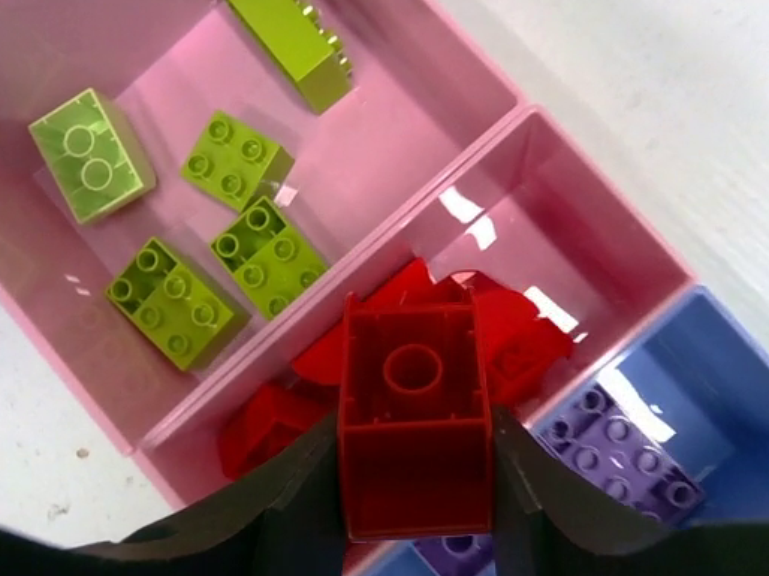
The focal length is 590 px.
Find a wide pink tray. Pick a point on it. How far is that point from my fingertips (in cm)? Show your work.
Where the fingertips would meet: pixel (420, 419), depth ≈ 14.9 cm
Wide pink tray: pixel (130, 39), depth ≈ 24.1 cm
Ahead = object depth - fingertip depth = 24.1 - 14.9 = 9.2 cm
Right of the fingertips ≈ -12.3 cm
Down from the fingertips ≈ -14.4 cm
Straight-line distance = √(ahead² + right² + down²) = √(9.2² + (-12.3)² + (-14.4)²) = 21.1 cm
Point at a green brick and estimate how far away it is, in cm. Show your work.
Location: (95, 154)
Edge pixels: (52, 175), (133, 133)
Apparent size = √((133 - 52)² + (175 - 133)²) = 91 px
Real size ≈ 3.6 cm
Distance = focal length · real size / apparent size = 590 · 3.6 / 91 = 23.3 cm
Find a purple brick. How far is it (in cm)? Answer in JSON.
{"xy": [457, 558], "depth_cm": 22.3}
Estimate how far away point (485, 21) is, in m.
0.25
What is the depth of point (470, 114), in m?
0.22
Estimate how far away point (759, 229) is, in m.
0.24
